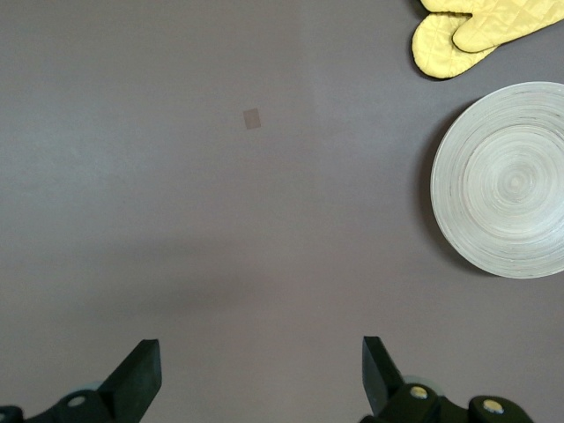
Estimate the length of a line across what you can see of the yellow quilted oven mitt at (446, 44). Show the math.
True size ~ 10.0 cm
Edges: (426, 18), (466, 70)
Size in the image = sqrt((466 - 426)**2 + (70 - 18)**2) = 66 px
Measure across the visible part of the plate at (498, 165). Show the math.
True size ~ 28.5 cm
Edges: (497, 91), (497, 274)
Size in the image = 274 - 91 = 183 px
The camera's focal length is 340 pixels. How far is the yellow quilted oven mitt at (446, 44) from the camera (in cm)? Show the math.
Depth = focal length * true size / size in the image = 340 * 10.0 / 66 = 51.5 cm
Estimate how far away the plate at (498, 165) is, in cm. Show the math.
Depth = focal length * true size / size in the image = 340 * 28.5 / 183 = 53.0 cm
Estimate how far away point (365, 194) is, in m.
0.558
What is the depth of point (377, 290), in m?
0.578
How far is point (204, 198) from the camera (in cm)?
55.8
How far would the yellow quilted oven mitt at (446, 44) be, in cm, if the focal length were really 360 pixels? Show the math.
Depth = focal length * true size / size in the image = 360 * 10.0 / 66 = 54.5 cm
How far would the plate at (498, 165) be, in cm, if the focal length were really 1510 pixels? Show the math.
Depth = focal length * true size / size in the image = 1510 * 28.5 / 183 = 235.2 cm
